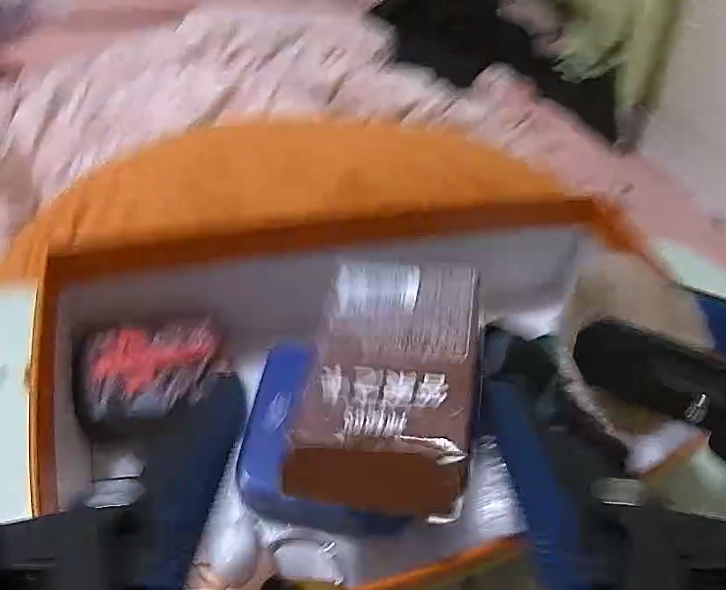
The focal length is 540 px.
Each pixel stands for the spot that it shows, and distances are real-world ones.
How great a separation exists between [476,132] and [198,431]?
0.664 m

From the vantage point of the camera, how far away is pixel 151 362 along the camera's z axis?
16.9cm

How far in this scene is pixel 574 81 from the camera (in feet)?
3.393

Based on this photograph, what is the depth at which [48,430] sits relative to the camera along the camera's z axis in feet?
0.403

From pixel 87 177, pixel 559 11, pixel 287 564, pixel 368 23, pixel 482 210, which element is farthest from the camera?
pixel 559 11

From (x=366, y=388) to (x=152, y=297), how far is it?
0.106m

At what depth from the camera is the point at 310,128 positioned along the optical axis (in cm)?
29.1

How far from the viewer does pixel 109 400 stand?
159 millimetres

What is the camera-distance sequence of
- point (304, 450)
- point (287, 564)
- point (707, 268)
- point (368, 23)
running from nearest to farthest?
point (304, 450)
point (287, 564)
point (707, 268)
point (368, 23)

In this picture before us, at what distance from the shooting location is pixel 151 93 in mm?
593

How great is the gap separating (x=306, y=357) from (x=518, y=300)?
0.372ft

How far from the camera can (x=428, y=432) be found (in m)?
0.090

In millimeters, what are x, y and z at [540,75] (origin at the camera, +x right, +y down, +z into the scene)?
(367, -446, 1012)

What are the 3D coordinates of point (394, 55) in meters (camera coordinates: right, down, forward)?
(0.059, -0.443, 0.939)

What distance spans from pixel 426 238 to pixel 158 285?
100mm

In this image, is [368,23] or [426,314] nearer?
[426,314]

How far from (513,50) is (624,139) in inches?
12.27

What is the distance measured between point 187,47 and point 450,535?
2.582 feet

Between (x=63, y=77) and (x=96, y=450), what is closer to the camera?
(x=96, y=450)

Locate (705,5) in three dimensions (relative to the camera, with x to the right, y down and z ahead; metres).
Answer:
(0.721, -0.587, 0.850)

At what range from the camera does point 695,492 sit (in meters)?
0.196

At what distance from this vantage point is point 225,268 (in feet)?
0.586

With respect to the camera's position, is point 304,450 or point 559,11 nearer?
point 304,450
